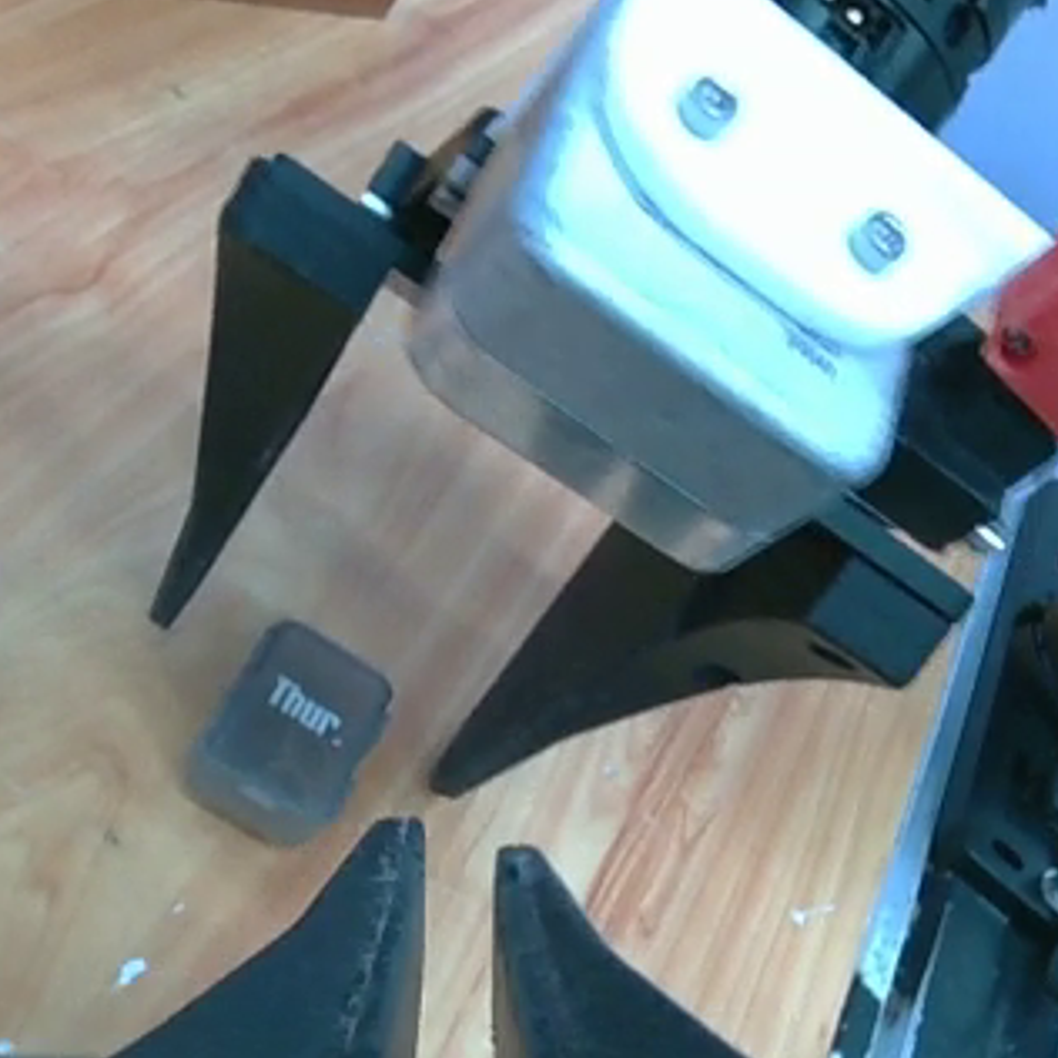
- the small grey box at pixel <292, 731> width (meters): 0.028
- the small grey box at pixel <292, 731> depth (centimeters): 24.7
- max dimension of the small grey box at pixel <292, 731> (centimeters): 4.1
